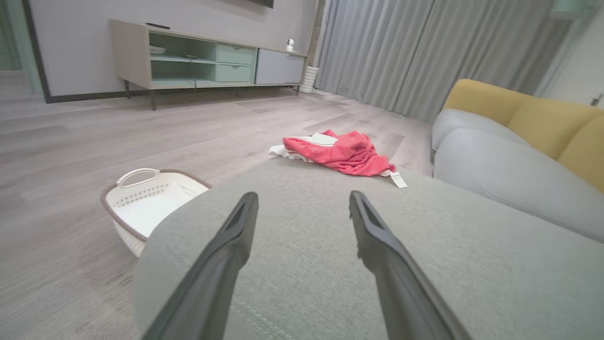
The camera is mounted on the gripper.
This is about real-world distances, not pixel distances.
The Euclidean distance from pixel x=314, y=111 to pixel x=460, y=77 measures 2.22m.
In this image, the depth of pixel x=159, y=80 is roughly 1.55m.
Weighing pixel x=264, y=123 against pixel x=314, y=111 for camera distance, the nearer is pixel x=264, y=123.
In camera coordinates, pixel x=266, y=28 has a depth of 2.56m.
As the crow flies, pixel x=266, y=28 to pixel x=550, y=128 is 2.71m.
